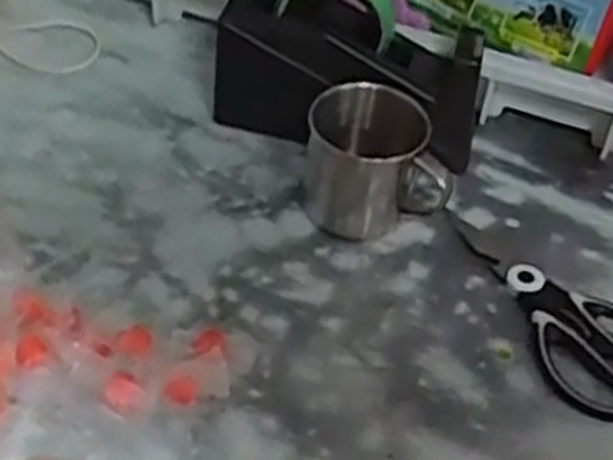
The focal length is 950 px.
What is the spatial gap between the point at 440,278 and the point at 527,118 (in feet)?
0.660

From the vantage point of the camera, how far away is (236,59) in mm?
705

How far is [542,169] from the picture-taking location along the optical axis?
0.731 m

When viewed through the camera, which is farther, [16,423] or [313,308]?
[313,308]

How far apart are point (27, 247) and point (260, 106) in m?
0.206

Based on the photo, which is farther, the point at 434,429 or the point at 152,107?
the point at 152,107

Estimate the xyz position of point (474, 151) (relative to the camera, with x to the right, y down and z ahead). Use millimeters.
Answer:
(135, -63, 758)

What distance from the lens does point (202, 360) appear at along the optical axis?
56.1 centimetres

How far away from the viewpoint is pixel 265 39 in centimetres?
68.6

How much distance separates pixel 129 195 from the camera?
0.688 meters

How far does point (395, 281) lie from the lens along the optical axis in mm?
645

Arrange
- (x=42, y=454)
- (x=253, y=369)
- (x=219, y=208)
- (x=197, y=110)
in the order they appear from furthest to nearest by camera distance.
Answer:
(x=197, y=110) > (x=219, y=208) > (x=253, y=369) > (x=42, y=454)

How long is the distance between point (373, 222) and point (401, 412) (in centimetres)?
15.5

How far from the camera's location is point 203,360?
22.10 inches

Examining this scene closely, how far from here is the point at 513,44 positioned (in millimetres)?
755

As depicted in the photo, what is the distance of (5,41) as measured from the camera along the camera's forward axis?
816mm

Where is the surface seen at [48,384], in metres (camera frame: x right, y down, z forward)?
(-0.148, 0.089, 0.550)

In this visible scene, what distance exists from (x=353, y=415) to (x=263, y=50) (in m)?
0.279

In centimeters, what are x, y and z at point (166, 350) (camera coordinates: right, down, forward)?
(-8.5, 7.3, 57.8)

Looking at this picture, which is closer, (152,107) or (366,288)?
(366,288)

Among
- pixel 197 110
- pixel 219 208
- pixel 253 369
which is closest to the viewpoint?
pixel 253 369

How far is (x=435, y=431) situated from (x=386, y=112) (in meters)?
0.225

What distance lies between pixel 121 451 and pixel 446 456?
7.27 inches
